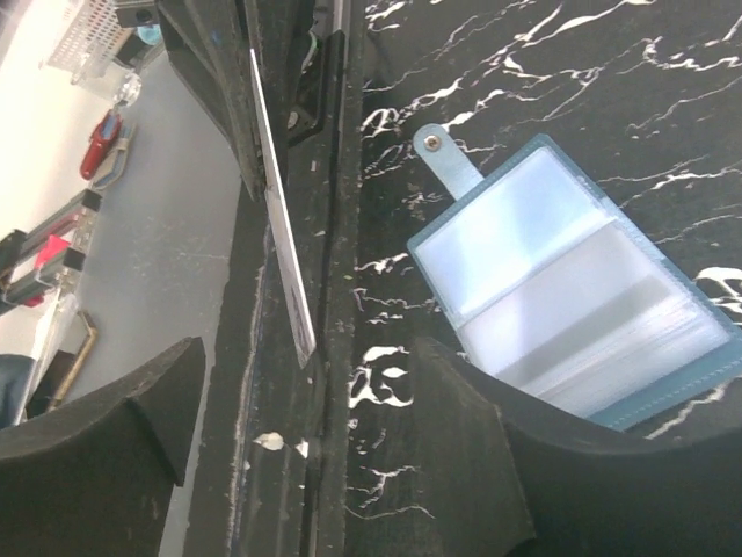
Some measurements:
Input: which way to nudge the arm for the card holder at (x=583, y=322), left or right
Output: right
Input: Going 3 cm along the direction the fingers point: short of the card holder still? (yes/no)
Output: yes
